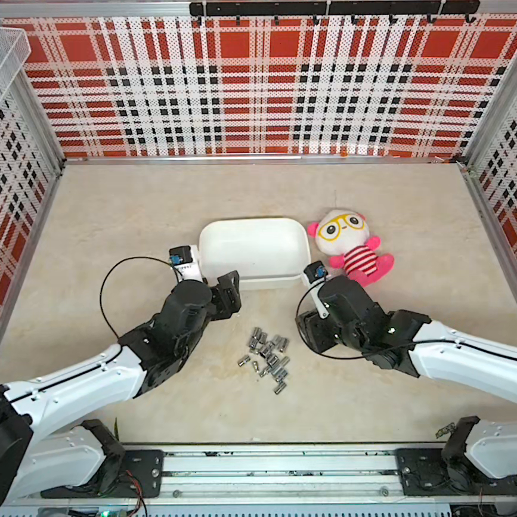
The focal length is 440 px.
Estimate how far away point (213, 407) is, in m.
0.828
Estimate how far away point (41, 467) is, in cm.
52.0
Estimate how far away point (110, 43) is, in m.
1.003
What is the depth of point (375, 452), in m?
0.783
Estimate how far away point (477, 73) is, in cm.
107.0
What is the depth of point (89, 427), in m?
0.660
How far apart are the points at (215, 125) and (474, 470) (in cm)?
94.1
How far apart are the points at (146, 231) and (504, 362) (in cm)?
81.0
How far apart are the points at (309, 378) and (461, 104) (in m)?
0.796
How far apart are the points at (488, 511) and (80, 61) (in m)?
1.207
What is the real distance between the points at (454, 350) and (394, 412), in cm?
35.1
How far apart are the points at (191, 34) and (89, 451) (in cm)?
82.5
